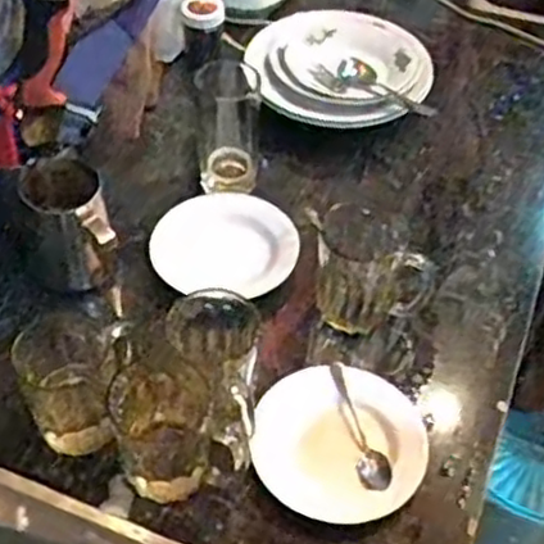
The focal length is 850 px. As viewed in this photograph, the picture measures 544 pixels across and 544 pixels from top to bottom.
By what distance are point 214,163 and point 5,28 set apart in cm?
27.2

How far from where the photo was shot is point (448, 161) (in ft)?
3.284

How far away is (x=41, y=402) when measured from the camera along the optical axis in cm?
68.9

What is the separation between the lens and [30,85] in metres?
0.744

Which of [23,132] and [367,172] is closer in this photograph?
[23,132]

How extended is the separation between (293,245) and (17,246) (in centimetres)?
27.4

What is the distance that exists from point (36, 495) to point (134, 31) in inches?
16.56

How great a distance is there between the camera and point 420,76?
103.0 cm

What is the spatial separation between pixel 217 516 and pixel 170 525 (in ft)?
0.127

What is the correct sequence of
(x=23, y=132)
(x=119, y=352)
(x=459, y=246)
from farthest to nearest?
(x=459, y=246)
(x=23, y=132)
(x=119, y=352)

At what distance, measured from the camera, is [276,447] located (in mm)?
716

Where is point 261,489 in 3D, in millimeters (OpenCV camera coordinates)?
(-9, 178, 693)

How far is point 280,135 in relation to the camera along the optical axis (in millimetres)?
965

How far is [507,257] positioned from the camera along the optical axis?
0.877 m

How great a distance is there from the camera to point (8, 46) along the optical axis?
2.581ft

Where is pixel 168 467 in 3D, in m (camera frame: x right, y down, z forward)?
(-0.085, 0.161, 0.696)

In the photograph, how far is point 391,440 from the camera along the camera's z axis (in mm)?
736

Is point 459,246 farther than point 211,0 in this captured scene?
No

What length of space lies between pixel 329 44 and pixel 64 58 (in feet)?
1.335

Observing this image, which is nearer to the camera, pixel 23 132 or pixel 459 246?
pixel 23 132

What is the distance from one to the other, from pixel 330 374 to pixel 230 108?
32.6 cm

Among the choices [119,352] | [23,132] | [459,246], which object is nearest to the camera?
[119,352]

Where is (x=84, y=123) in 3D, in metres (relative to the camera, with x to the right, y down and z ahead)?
(-0.182, -0.143, 0.814)
